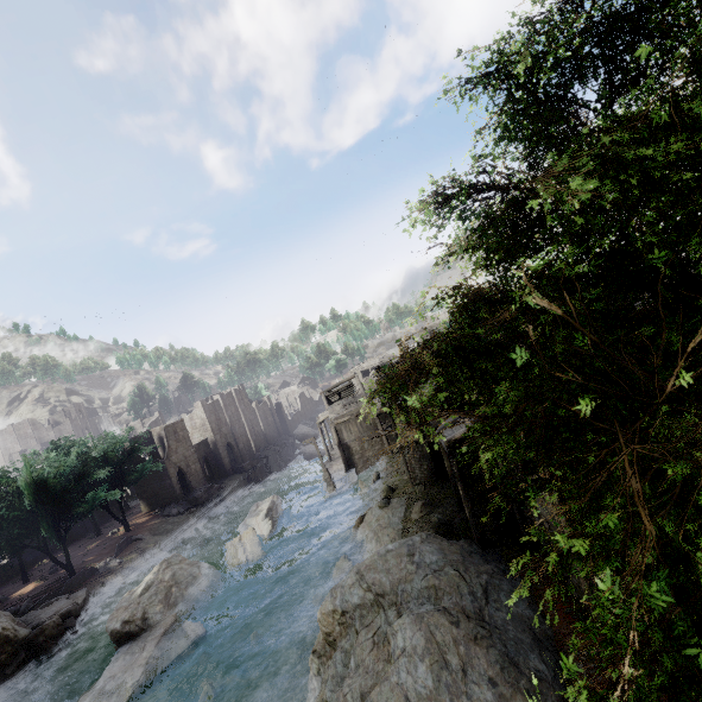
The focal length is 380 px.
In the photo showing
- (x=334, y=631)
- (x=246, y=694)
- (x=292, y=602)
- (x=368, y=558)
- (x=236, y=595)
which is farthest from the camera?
(x=236, y=595)

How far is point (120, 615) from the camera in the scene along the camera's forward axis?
23.2 meters

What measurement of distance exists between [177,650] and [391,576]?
1504 cm

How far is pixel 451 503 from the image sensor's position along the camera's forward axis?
22.4 m

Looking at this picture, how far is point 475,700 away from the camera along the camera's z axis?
31.1ft

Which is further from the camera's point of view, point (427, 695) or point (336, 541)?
point (336, 541)

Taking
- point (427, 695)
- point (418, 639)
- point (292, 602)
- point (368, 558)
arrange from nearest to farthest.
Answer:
point (427, 695) < point (418, 639) < point (368, 558) < point (292, 602)

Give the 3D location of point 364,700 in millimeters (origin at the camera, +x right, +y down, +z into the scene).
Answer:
(363, 9904, 10831)

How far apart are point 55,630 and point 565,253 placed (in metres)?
36.8

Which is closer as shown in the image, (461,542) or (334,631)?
(334,631)

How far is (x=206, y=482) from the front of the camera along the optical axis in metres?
55.2

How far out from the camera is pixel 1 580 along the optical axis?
1622 inches

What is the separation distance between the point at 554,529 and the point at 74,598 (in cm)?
3680

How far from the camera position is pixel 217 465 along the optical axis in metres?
60.3

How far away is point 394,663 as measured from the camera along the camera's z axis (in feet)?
36.3

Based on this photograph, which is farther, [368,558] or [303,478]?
[303,478]

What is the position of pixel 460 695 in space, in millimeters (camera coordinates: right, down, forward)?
(2757, 8733, 9671)

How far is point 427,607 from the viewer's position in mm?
12663

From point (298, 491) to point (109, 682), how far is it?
86.0ft

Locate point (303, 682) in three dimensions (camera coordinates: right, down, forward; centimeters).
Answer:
(-204, 1421, 1638)

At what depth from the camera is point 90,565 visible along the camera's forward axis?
3693 cm

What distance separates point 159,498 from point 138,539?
31.6 feet

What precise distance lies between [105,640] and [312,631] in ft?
56.2
